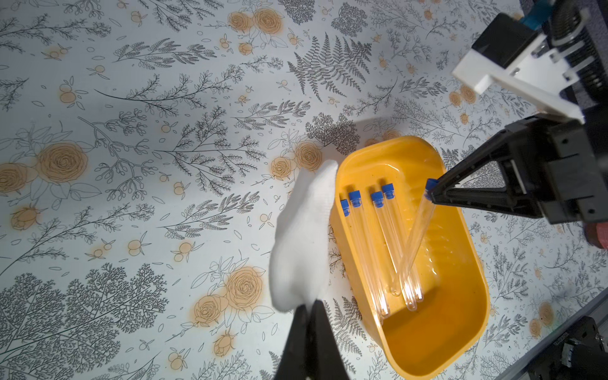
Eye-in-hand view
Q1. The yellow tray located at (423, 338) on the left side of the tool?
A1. No

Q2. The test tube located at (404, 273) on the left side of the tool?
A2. No

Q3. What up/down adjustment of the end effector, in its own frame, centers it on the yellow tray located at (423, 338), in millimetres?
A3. Down by 191 mm

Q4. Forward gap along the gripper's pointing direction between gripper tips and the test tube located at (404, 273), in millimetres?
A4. ~156 mm

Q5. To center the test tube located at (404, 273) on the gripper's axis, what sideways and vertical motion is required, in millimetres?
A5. Right by 137 mm, down by 148 mm

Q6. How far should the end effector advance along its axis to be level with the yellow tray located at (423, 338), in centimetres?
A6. ~9.8 cm

